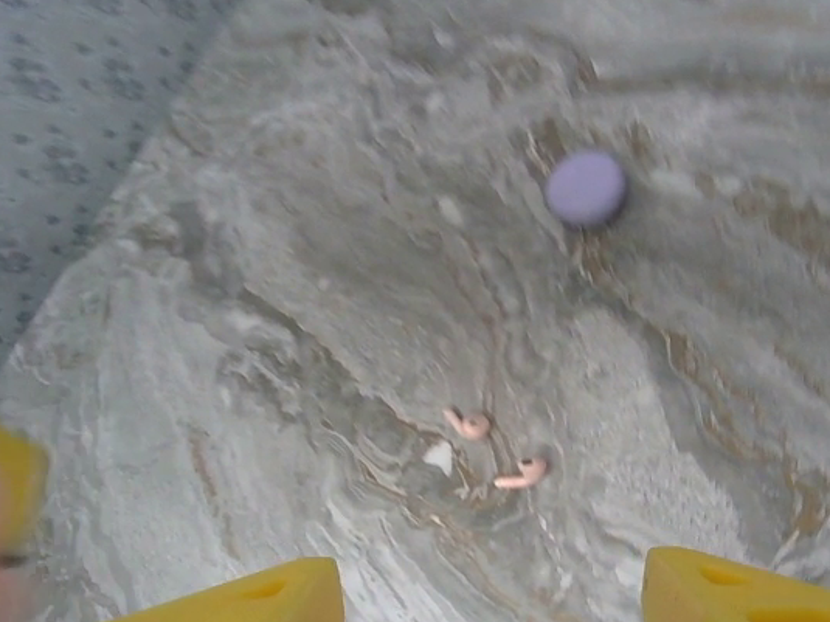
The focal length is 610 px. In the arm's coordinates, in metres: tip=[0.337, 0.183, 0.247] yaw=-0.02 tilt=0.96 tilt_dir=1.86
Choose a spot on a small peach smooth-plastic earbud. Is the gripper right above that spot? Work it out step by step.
Small peach smooth-plastic earbud: at (473, 427)
Where the gripper would land: (688, 618)
Offset right in the picture ~ -0.103 m
Offset up in the picture ~ 0.106 m
Picture right, in the arm's axes = (cos(yaw), sin(yaw)) = (cos(-0.02), sin(-0.02)) = (1.000, -0.020)
Picture up, in the arm's axes = (-sin(yaw), cos(yaw)) = (0.020, 1.000)
Move = offset right * picture right + offset up * picture up = -0.103 * (1.000, -0.020) + 0.106 * (0.020, 1.000) = (-0.101, 0.108) m
Target = tip + move = (0.337, 0.183) + (-0.101, 0.108) = (0.236, 0.291) m
Length of the move = sqrt((-0.101)**2 + 0.108**2) = 0.148 m
Lined up (within 0.02 m)? 0.148 >= 0.02, so no
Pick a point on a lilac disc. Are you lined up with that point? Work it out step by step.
Lilac disc: at (587, 183)
Where the gripper would land: (688, 618)
Offset right in the picture ~ -0.018 m
Offset up in the picture ~ 0.247 m
Picture right, in the arm's axes = (cos(yaw), sin(yaw)) = (cos(-0.02), sin(-0.02)) = (1.000, -0.020)
Picture up, in the arm's axes = (-sin(yaw), cos(yaw)) = (0.020, 1.000)
Move = offset right * picture right + offset up * picture up = -0.018 * (1.000, -0.020) + 0.247 * (0.020, 1.000) = (-0.013, 0.247) m
Target = tip + move = (0.337, 0.183) + (-0.013, 0.247) = (0.324, 0.430) m
Length of the move = sqrt((-0.013)**2 + 0.247**2) = 0.247 m
Lined up (within 0.02 m)? 0.247 >= 0.02, so no
